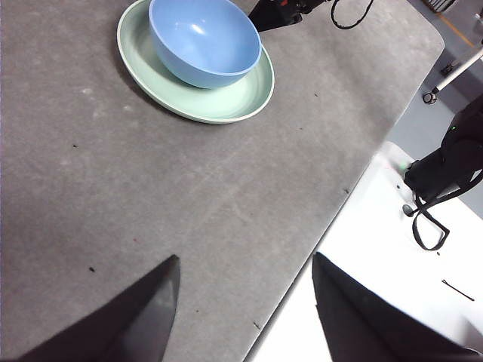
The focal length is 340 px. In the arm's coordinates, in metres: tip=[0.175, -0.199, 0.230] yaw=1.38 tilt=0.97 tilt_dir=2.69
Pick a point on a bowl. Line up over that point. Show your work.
Bowl: pixel (203, 38)
Spot straight below the gripper: (160, 343)
Gap right in the image ≈ 0.006 m
Gap up in the image ≈ 0.372 m
Image right, in the arm's axes = (cos(yaw), sin(yaw)) = (cos(1.38), sin(1.38)) = (0.190, 0.982)
Image up, in the arm's axes = (-sin(yaw), cos(yaw)) = (-0.982, 0.190)
Move = gap right * image right + gap up * image up = 0.006 * (0.190, 0.982) + 0.372 * (-0.982, 0.190) = (-0.364, 0.077) m
Goal = tip + move = (0.175, -0.199) + (-0.364, 0.077) = (-0.189, -0.122) m
Distance to move = sqrt((-0.364)^2 + 0.077^2) = 0.372 m
Lined up to begin with (within 0.02 m)? 0.372 >= 0.02, so no
